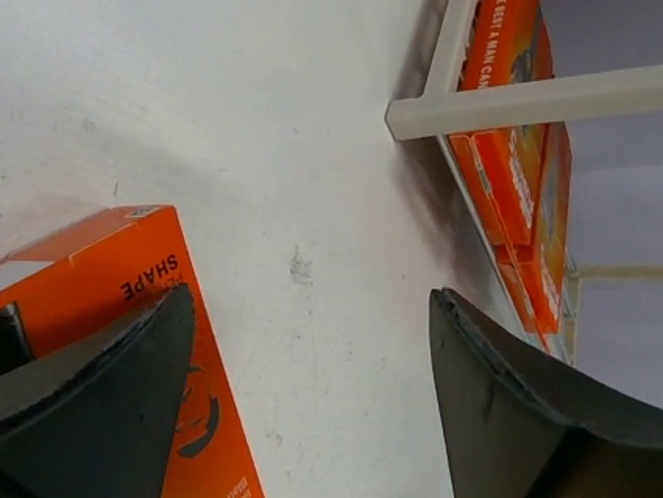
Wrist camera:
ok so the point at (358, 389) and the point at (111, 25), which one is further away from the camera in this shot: the point at (358, 389)
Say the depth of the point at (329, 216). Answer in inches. 11.0 in
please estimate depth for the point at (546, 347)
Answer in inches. 17.3 in
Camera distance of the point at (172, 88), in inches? 7.6 in
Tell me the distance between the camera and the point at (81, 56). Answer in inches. 6.4 in
